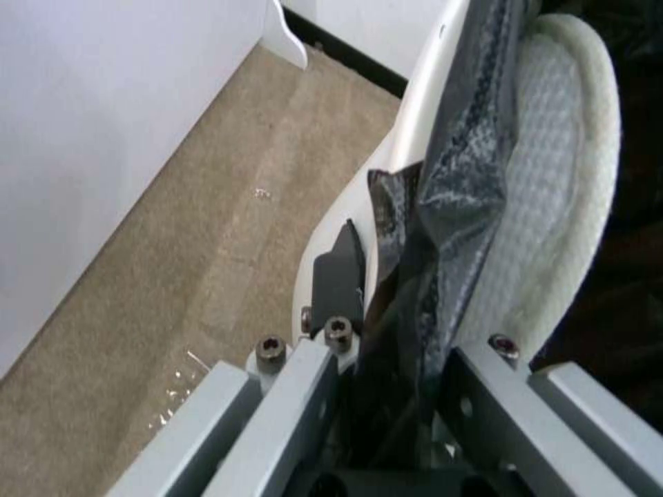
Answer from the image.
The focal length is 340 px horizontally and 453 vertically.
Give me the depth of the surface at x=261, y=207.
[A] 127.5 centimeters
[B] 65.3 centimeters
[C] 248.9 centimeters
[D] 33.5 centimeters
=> B
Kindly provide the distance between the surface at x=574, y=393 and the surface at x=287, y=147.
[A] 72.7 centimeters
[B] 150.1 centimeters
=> A
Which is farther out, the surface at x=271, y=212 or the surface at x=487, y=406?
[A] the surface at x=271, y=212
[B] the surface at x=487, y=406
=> A
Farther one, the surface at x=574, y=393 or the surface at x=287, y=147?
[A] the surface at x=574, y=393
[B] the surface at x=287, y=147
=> B
